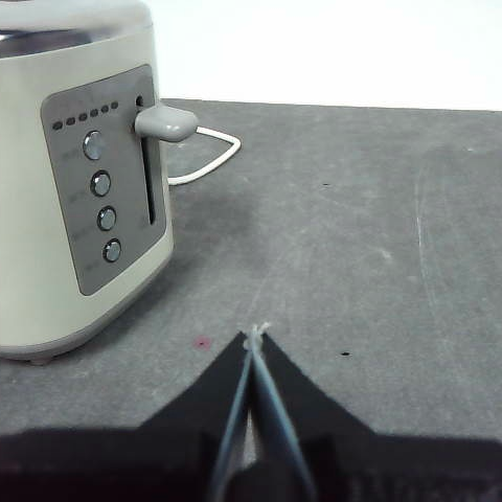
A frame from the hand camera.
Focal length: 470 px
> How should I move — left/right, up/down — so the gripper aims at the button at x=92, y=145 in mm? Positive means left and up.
+83, +35
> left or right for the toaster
left
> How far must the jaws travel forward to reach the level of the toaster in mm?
102
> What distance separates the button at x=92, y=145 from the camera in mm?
236
